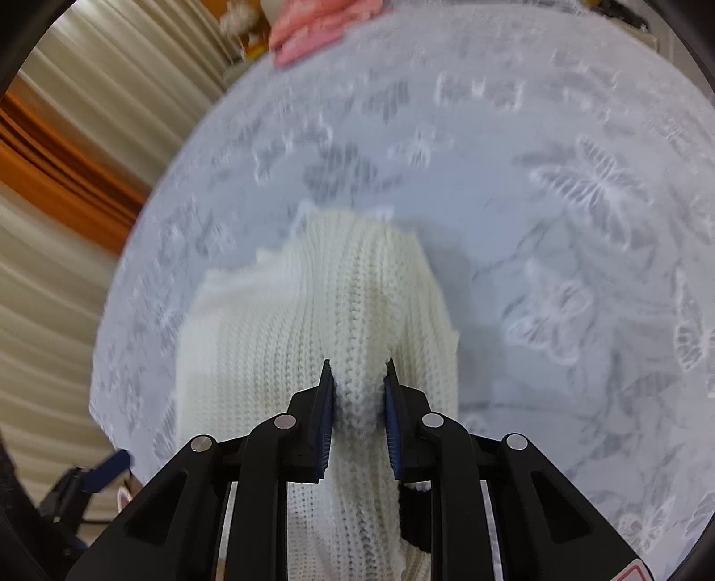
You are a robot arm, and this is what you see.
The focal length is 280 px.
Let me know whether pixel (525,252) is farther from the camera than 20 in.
No.
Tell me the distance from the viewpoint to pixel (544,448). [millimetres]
Roughly 135 mm.
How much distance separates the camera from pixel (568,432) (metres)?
Roughly 0.132 m.
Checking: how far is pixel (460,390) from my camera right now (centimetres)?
Roughly 17.5 cm.
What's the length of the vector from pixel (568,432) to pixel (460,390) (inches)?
Roughly 3.5 in.
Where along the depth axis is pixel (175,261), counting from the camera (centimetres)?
Roughly 38.3 cm.
